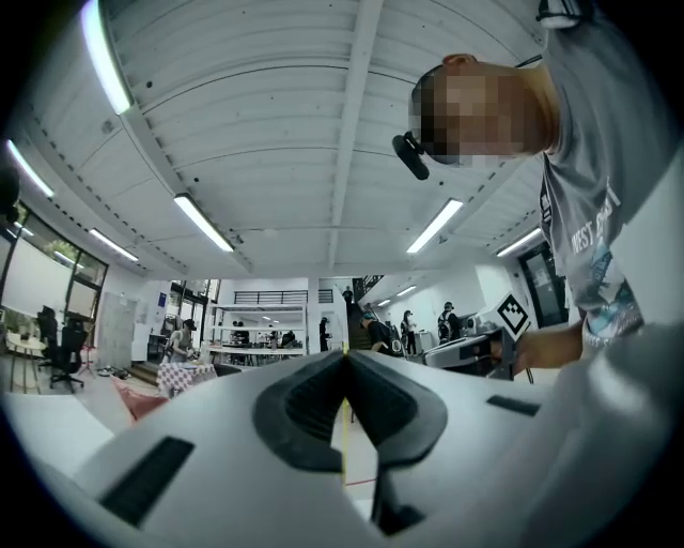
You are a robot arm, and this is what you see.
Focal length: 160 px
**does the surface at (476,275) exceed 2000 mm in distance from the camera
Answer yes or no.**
yes

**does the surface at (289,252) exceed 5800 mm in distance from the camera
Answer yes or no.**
no

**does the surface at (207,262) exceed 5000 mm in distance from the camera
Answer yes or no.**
no

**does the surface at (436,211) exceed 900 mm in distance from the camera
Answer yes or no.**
yes

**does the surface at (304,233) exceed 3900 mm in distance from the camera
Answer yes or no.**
no

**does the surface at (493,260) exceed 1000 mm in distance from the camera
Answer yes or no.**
yes

